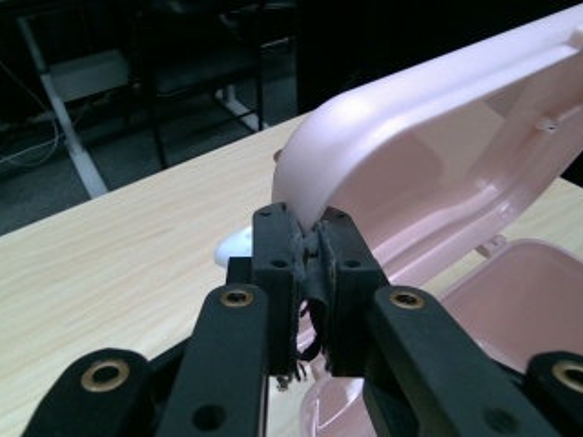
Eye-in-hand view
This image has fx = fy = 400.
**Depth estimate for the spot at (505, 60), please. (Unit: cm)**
12.1

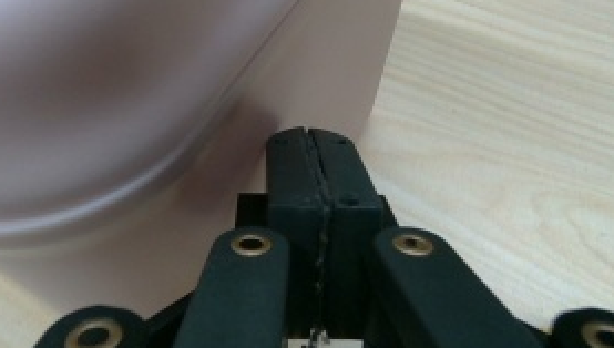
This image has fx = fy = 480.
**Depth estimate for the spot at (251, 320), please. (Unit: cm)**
5.8

